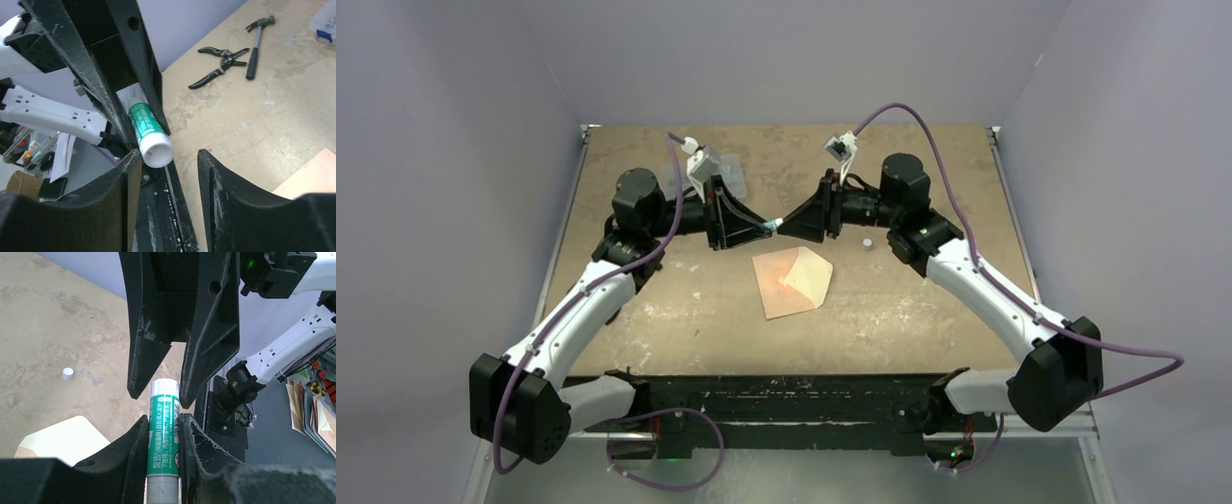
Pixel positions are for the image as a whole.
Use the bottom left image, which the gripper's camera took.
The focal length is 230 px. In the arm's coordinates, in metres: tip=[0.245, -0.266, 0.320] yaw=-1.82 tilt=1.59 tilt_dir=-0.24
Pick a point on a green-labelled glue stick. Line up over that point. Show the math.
Green-labelled glue stick: pixel (164, 433)
Going straight down, the gripper lands at: (168, 417)
Offset right in the image ≈ -0.005 m
Offset up in the image ≈ -0.019 m
Image right, in the arm's axes = (cos(yaw), sin(yaw)) = (cos(-1.82), sin(-1.82)) = (-0.247, -0.969)
Image up, in the arm's axes = (-sin(yaw), cos(yaw)) = (0.969, -0.247)
Move = offset right · image right + offset up · image up = -0.005 · (-0.247, -0.969) + (-0.019) · (0.969, -0.247) = (-0.017, 0.010) m
Goal = tip + move = (0.245, -0.266) + (-0.017, 0.010) = (0.228, -0.256) m
Distance to move = √((-0.017)² + 0.010²) = 0.01972 m
Lined up already (within 0.02 m)? 0.01972 < 0.02, so yes
